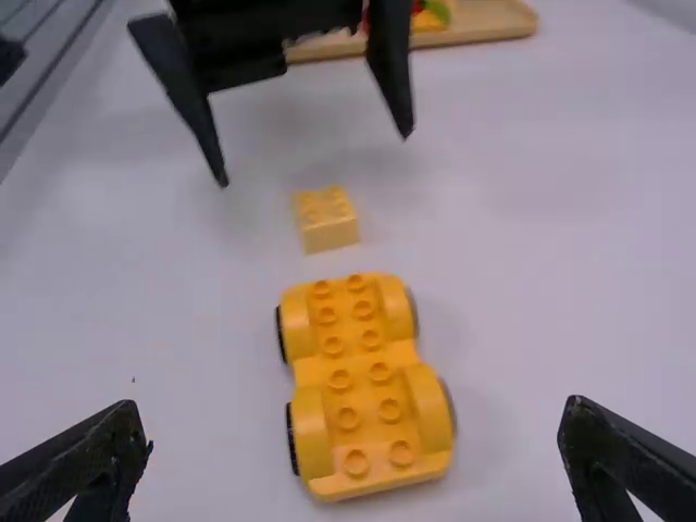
Confirm or deny: the yellow car at pixel (371, 413) is wider than 3 cm.
Yep.
Compared to 6 cm, is the pale yellow block at pixel (324, 212) wider?
Nope.
how long the yellow car at pixel (371, 413) is?
About 9.1 cm.
